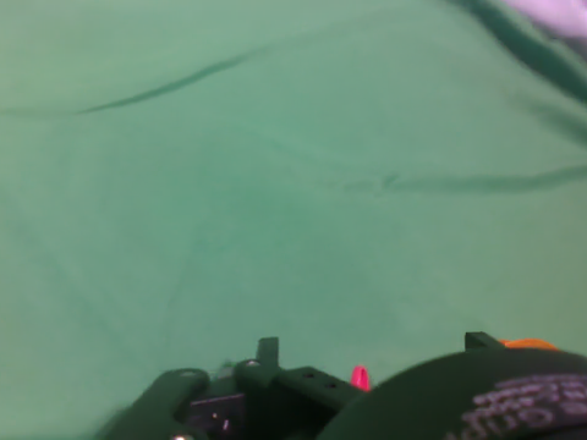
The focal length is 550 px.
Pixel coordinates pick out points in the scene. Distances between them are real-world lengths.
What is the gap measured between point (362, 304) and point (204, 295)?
0.088 m

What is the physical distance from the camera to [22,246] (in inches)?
8.07

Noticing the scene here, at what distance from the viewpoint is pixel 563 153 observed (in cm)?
44.7

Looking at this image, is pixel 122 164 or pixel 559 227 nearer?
pixel 122 164

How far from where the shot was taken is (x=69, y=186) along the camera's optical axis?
221mm

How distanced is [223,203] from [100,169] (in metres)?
0.057

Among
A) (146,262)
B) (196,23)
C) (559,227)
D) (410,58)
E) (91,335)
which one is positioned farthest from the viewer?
(559,227)

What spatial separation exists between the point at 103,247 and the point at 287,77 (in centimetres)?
14.6

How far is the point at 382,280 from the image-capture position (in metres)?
0.299

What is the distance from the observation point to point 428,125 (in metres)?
0.366

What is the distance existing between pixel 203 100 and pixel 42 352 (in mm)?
138

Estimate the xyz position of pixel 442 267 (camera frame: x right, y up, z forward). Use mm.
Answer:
(87, -28, 328)

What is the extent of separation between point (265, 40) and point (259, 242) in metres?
0.120

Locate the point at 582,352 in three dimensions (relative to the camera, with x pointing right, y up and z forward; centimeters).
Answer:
(19.4, -8.9, 37.9)

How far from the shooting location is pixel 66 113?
0.230 m

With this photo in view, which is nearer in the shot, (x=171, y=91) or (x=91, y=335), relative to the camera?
(x=91, y=335)

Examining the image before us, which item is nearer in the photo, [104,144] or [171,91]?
[104,144]

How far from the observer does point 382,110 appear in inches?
13.60

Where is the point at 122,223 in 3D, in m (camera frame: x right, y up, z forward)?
(-0.071, -0.001, 0.229)

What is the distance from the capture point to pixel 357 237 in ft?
0.981

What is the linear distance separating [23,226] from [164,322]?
6.5 cm

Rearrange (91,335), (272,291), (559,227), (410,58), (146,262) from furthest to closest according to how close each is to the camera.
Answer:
(559,227), (410,58), (272,291), (146,262), (91,335)

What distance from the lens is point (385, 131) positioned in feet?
1.115
